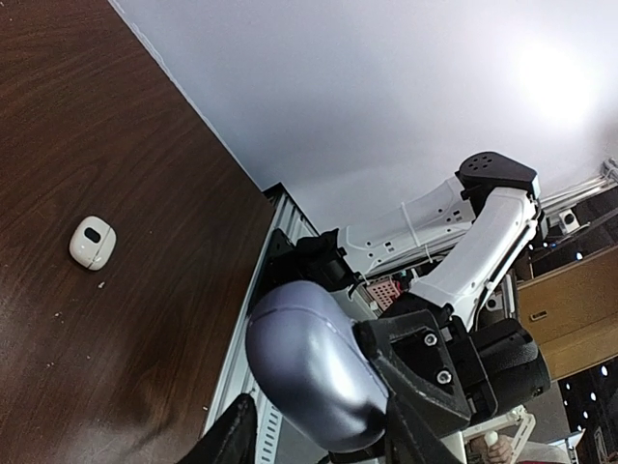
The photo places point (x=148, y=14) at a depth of 45.7 centimetres.
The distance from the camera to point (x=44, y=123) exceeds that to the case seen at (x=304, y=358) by 18.4 centimetres.
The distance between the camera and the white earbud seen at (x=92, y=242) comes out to 26.9 centimetres.
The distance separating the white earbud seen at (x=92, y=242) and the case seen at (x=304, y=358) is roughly 29.1 centimetres.
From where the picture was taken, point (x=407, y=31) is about 46.1 centimetres away.
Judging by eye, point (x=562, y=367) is 215.6 centimetres from the camera.
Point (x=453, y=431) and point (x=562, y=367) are 308.7 centimetres apart.
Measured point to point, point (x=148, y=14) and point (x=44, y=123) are 35.4 centimetres apart.
